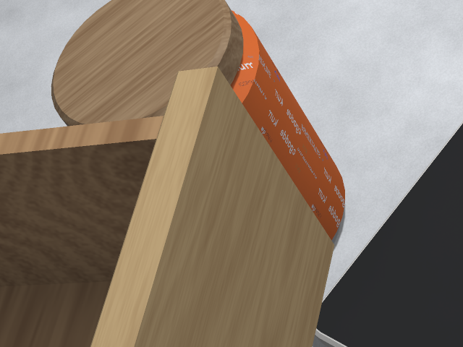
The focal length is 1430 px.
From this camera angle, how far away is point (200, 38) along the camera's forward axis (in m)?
0.524

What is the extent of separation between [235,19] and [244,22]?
14mm

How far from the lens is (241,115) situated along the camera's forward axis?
38.3cm

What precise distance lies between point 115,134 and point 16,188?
4.6 cm

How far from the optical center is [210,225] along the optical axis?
363 millimetres

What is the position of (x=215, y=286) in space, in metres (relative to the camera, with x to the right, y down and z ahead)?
(-0.004, 0.029, 0.363)

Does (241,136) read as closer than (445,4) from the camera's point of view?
Yes

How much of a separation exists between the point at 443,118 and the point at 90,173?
239 mm

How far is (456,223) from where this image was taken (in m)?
0.561

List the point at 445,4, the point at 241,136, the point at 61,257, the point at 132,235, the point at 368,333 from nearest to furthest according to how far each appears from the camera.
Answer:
the point at 132,235
the point at 241,136
the point at 61,257
the point at 368,333
the point at 445,4

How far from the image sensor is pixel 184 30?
53.1cm

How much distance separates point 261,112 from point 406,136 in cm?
10.0

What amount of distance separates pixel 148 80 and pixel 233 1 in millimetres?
203

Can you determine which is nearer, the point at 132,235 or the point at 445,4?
the point at 132,235

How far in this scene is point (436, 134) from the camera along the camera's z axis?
605mm

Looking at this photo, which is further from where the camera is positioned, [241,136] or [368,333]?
[368,333]

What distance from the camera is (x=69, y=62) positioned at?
549 millimetres

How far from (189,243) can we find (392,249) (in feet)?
0.744

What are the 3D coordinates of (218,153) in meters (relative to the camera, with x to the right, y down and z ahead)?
(-0.003, -0.005, 0.369)

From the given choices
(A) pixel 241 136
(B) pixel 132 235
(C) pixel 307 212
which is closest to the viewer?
(B) pixel 132 235

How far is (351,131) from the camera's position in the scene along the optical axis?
0.627 m

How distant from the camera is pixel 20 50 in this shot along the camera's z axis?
0.765m

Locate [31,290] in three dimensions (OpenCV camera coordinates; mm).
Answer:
(-66, 38, 472)
